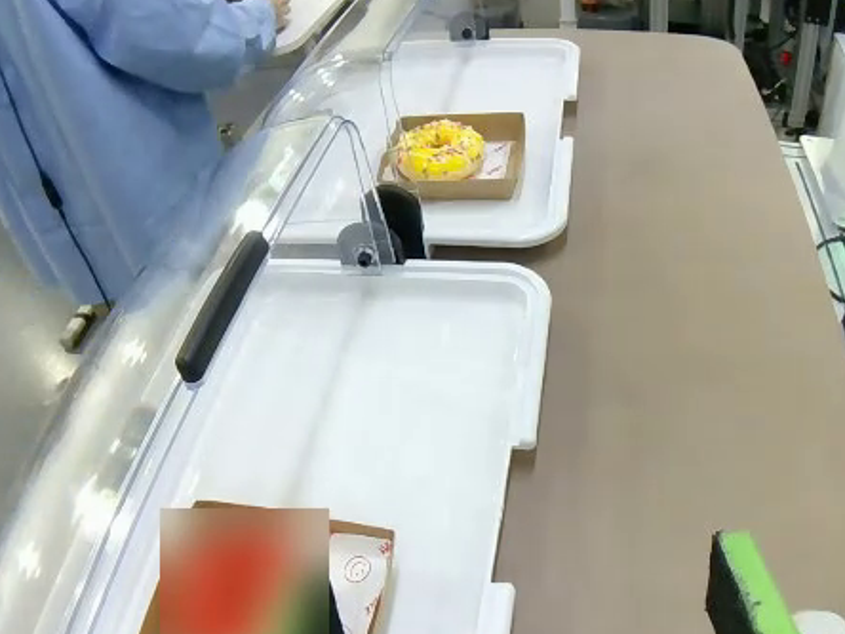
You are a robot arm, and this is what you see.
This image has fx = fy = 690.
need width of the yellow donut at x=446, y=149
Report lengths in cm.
roughly 9.0 cm
